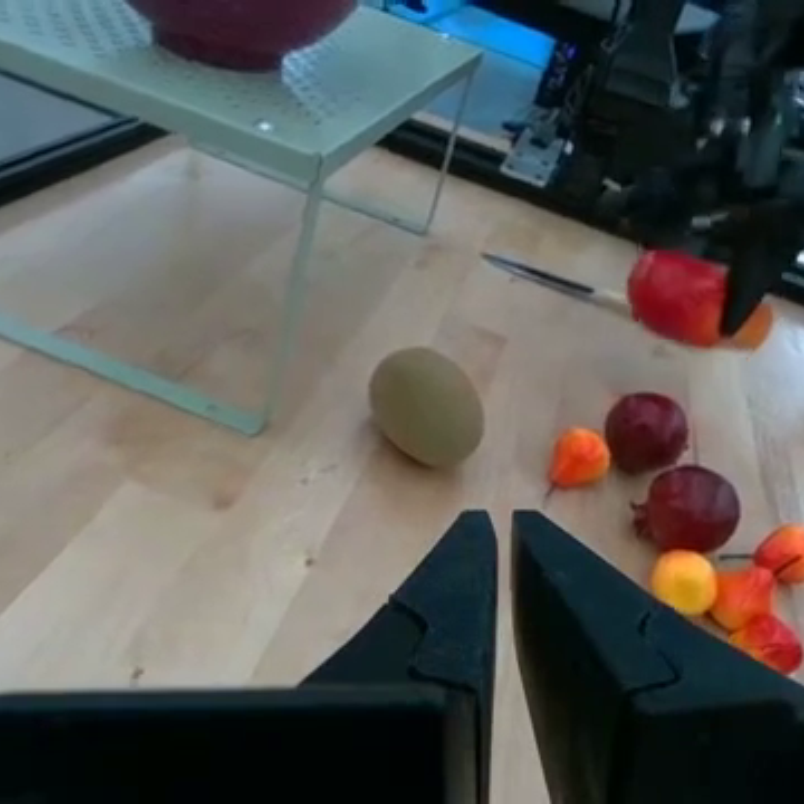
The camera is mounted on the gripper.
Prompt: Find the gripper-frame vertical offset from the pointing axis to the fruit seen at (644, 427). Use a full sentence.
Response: In gripper coordinates, the vertical correction needed to align with the fruit seen at (644, 427) is 9.6 cm down.

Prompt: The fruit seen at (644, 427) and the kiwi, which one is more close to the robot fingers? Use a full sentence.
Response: For the fruit seen at (644, 427) versus the kiwi, the item nearer the tool tip is the kiwi.

